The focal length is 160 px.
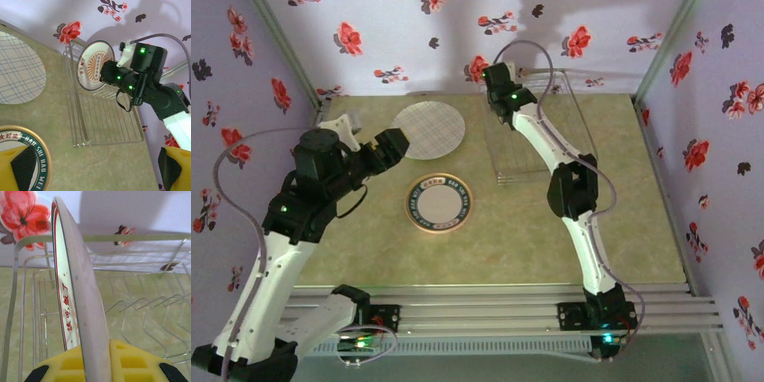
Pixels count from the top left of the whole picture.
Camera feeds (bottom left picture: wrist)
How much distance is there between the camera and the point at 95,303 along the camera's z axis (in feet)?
0.215

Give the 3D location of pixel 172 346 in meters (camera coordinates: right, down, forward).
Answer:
(0.141, 0.110, 0.278)

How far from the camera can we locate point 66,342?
20.3 cm

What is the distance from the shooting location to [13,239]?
253mm

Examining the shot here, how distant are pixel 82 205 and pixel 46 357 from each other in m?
0.231

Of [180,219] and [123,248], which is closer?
[180,219]

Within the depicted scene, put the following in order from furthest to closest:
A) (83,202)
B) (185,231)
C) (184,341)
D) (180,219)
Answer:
(184,341) → (185,231) → (180,219) → (83,202)

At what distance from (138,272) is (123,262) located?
0.180ft

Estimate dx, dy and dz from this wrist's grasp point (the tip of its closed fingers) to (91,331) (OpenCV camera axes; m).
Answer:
(-0.006, -0.021, -0.040)

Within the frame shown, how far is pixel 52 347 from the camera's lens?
25.1 centimetres

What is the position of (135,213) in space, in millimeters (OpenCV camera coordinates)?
(58, -107, 222)

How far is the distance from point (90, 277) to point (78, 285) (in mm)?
14

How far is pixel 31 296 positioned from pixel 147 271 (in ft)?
0.811

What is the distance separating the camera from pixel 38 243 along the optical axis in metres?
0.263

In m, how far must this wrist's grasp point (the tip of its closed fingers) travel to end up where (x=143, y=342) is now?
0.209

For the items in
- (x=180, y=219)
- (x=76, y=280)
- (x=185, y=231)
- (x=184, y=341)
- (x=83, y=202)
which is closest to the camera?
(x=76, y=280)

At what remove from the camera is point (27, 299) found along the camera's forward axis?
0.283m

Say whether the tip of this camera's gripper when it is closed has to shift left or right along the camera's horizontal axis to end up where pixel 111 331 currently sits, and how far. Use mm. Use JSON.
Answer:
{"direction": "right", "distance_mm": 25}

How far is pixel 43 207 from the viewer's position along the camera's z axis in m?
0.209

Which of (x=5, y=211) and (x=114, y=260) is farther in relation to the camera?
(x=114, y=260)

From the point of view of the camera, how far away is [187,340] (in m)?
0.287

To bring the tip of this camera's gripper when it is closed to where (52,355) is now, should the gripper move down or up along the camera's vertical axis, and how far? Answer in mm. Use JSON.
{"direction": "down", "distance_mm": 73}

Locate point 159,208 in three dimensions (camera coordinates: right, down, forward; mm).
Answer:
(92, -111, 217)

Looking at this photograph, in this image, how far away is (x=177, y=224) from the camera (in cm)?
24.1

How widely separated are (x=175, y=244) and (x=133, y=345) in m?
0.199

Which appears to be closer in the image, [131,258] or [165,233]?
[165,233]

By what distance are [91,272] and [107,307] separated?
0.228 meters
